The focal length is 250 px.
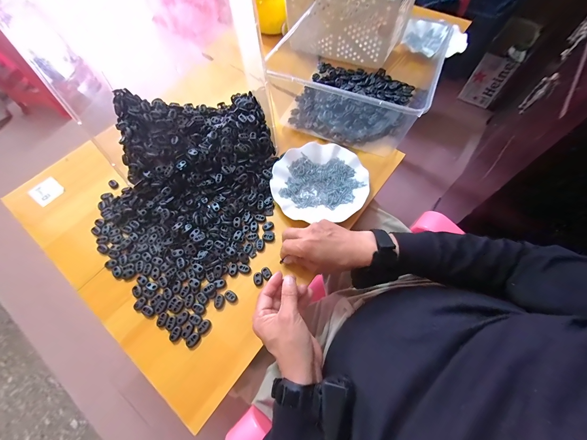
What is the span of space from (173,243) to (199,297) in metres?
0.110

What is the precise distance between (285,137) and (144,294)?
42.2 centimetres

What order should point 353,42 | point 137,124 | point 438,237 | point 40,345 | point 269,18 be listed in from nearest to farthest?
1. point 438,237
2. point 137,124
3. point 353,42
4. point 269,18
5. point 40,345

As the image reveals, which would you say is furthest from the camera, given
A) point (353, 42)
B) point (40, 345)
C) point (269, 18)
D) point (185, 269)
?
point (40, 345)

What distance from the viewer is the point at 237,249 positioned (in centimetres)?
42.8

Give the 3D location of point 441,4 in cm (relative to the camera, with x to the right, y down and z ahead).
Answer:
(57.4, -83.8, 96.5)

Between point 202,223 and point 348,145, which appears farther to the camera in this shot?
point 348,145

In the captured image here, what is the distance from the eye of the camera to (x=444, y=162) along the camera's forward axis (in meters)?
1.339

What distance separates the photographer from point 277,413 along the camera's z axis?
0.942 feet

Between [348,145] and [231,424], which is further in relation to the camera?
[231,424]

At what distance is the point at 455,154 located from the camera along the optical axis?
4.341 feet

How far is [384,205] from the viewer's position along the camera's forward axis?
1156mm

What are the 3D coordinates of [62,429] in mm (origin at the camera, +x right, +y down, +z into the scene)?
(-676, 614, 723)

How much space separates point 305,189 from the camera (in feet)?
1.596

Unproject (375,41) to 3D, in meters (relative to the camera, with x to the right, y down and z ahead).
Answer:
(0.198, -0.433, 0.601)

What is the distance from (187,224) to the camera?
0.438 meters

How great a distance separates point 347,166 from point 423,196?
0.783 m

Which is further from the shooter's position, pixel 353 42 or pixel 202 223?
pixel 353 42

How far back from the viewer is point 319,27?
2.044 ft

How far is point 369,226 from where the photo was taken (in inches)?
19.82

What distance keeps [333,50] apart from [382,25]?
5.55 inches

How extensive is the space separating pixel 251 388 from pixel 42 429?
0.833 m

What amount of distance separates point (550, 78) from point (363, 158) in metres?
0.388
